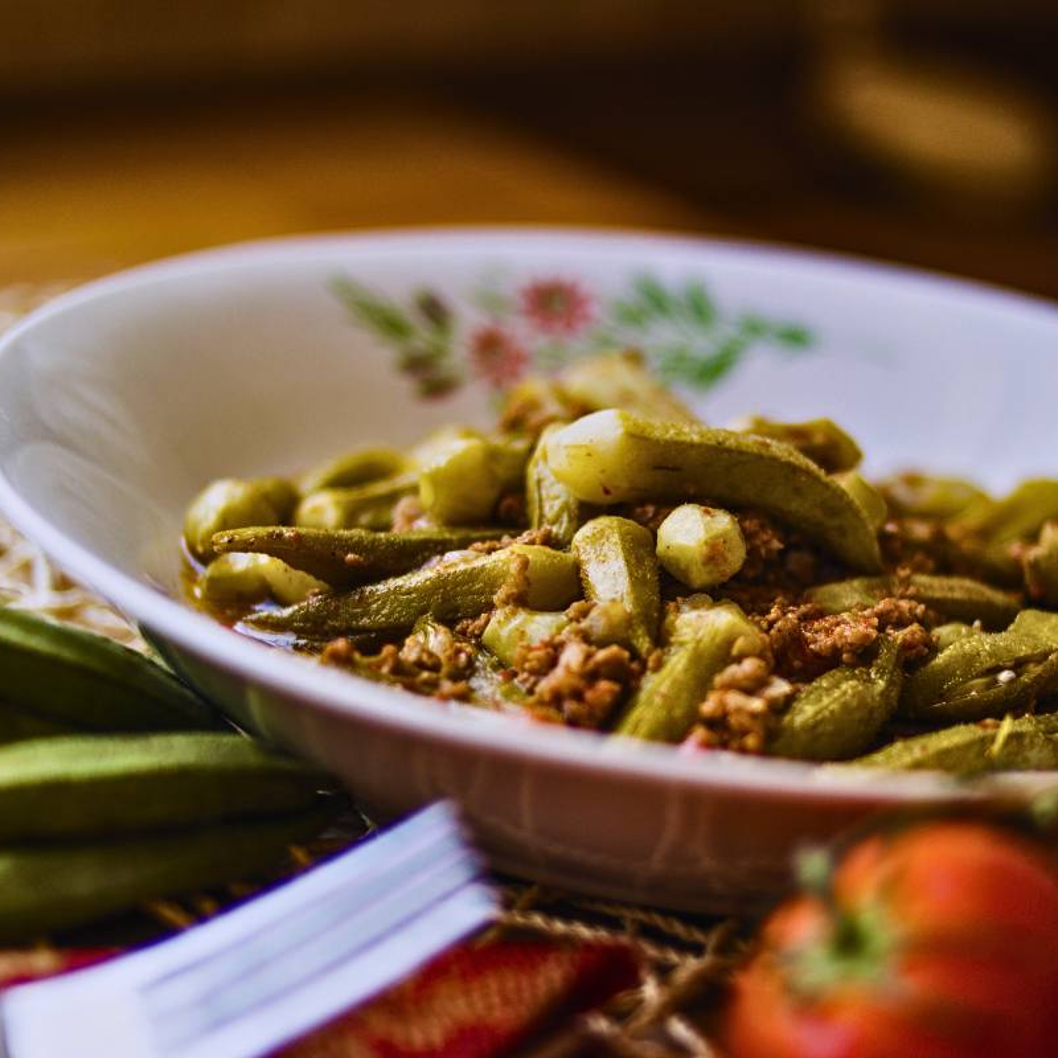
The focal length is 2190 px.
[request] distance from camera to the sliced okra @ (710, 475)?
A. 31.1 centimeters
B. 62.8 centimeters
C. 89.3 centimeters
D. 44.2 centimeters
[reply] A.
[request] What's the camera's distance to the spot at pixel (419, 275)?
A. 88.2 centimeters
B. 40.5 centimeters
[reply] B.
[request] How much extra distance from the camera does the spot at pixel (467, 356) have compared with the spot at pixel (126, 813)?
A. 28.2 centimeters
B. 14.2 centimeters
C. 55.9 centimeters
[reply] B.
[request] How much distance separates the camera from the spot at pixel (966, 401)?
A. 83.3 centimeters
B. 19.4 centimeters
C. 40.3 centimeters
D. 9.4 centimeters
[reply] C.
